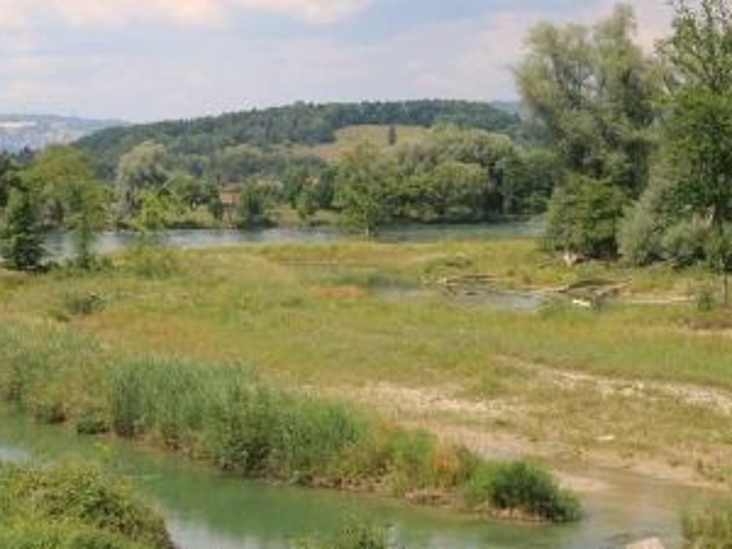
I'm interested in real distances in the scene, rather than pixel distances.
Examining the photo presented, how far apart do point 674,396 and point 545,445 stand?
17.6 feet

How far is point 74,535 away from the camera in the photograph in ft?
58.1

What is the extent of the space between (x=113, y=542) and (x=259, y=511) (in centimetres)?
829

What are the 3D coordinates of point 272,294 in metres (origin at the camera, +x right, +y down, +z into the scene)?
(-4.14, 0.86, 58.18)

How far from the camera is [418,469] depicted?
26.7m

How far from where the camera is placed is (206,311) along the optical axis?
170 ft

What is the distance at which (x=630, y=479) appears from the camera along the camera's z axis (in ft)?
91.1

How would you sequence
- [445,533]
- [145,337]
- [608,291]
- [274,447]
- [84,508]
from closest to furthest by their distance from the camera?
[84,508] < [445,533] < [274,447] < [145,337] < [608,291]

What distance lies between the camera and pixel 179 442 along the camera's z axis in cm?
3094

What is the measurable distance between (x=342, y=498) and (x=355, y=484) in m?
0.70

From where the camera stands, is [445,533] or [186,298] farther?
[186,298]

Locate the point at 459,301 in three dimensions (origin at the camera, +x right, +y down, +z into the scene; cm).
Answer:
(463, 133, 6528)

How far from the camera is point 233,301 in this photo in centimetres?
5516

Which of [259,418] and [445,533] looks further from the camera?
[259,418]

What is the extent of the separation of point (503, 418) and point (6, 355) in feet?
49.0

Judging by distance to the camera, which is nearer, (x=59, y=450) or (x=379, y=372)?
(x=59, y=450)

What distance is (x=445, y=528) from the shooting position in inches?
964

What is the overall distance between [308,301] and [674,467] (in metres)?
29.9

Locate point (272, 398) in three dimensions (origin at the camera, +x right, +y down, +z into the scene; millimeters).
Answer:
(-2134, 2826, 29952)

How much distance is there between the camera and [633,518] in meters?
24.7

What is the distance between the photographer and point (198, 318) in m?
50.6

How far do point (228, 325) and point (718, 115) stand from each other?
67.0 ft

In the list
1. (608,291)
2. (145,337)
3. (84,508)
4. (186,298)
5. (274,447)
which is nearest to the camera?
(84,508)
